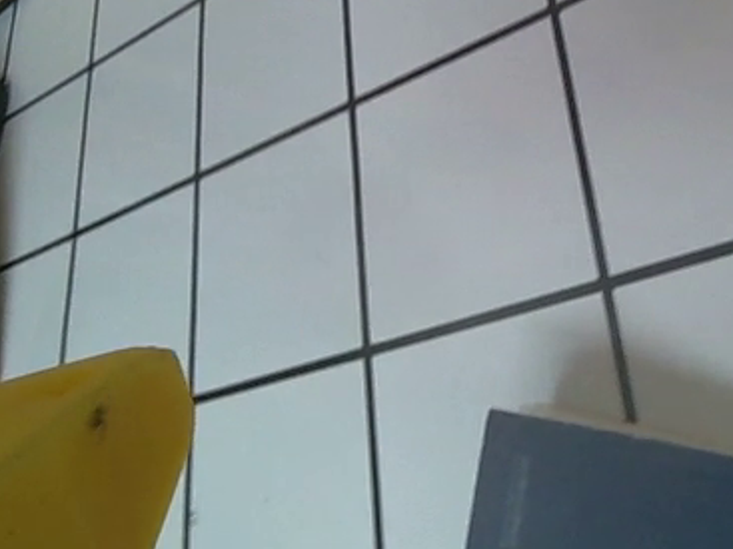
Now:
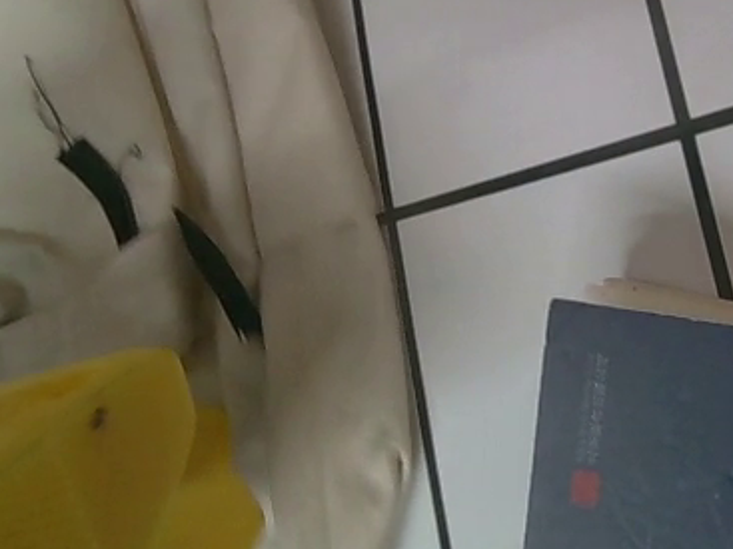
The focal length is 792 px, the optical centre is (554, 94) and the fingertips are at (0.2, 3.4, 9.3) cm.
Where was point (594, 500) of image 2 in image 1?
out of view
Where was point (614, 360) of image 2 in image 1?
[537, 463]
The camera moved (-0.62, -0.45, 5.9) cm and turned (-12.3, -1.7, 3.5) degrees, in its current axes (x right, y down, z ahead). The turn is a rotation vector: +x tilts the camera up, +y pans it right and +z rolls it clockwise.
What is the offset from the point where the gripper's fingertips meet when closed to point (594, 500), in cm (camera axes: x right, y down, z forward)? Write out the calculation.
In image 1: out of view, so can't triangulate
Depth ≈ 15.9 cm
Right of the camera = (x - centre x) × depth / focal length = (594 - 554) × 15.9 / 792 = 0.8 cm
Down from the camera = (y - centre y) × depth / focal length = (500 - 94) × 15.9 / 792 = 8.2 cm
From the fingertips = (right, down, depth) - fingertips = (0.8, 8.2, 15.9) - (0.2, 3.4, 9.3) = (0.6, 4.8, 6.6) cm
Between the fingers? no
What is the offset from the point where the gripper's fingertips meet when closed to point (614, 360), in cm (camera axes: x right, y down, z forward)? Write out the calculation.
In image 1: (537, 463)
Lens distortion: small
Without the rotation = (537, 463) rotated by (12.3, 1.7, -3.5) degrees = (577, 272)
Shift in y = 272 - 360 = -88 px
Pixels from centre = 272 - 94 = 178 px
Depth = (focal length × move down - pixels from centre × move ahead) / shift = (792 × (-0.45) - 178 × 5.9) / (-88) = (-356.4 - 1050.2) / (-88) = -1406.6 / (-88) = 16.0 cm
Right of the camera = (x - centre x) × depth / focal length = (614 - 554) × 16.0 / 792 = 1.2 cm
Down from the camera = (y - centre y) × depth / focal length = (360 - 94) × 16.0 / 792 = 5.4 cm
From the fingertips = (right, down, depth) - fingertips = (1.2, 5.4, 16.0) - (0.2, 3.4, 9.3) = (1.0, 2.0, 6.7) cm
Between the fingers? no
